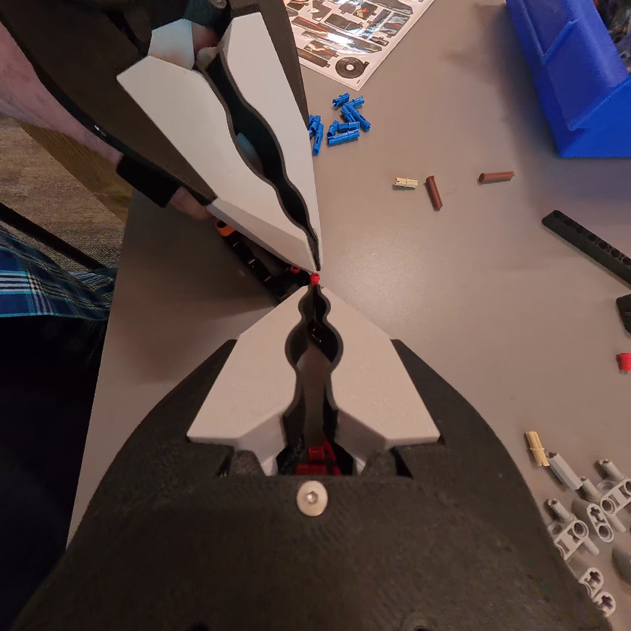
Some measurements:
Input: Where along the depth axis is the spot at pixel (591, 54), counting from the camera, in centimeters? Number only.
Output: 15.4
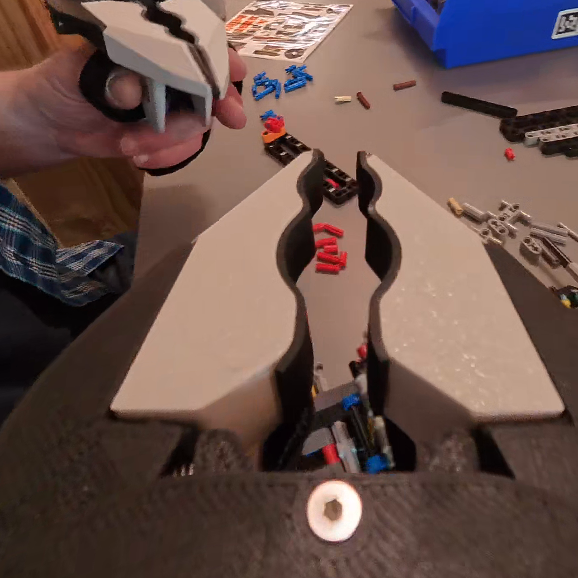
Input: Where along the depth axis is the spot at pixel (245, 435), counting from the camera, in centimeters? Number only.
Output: 7.6
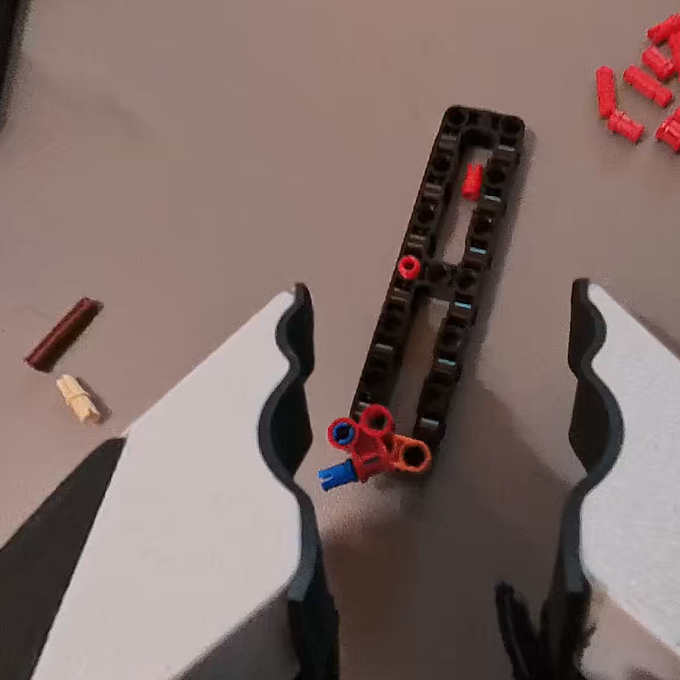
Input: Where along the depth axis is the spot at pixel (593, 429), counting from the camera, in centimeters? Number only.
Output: 9.7
